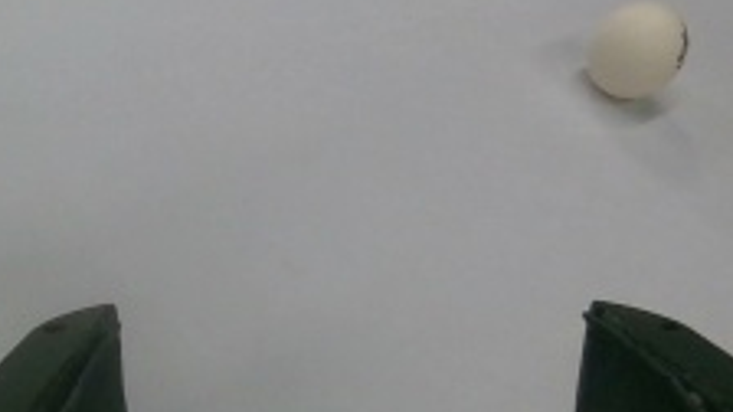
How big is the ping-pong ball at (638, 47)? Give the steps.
Real size ≈ 3.7 cm
Edge pixels: (638, 4), (638, 96)
Size in pixels = 96 - 4 = 92 px
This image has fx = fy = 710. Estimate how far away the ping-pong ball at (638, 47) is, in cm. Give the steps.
Depth = focal length × real size / size in pixels = 710 × 3.7 / 92 = 28.6 cm
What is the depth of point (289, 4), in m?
0.32
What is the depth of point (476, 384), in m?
0.22
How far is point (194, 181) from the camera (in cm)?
25.1
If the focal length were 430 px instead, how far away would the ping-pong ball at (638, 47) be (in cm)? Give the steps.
Depth = focal length × real size / size in pixels = 430 × 3.7 / 92 = 17.3 cm
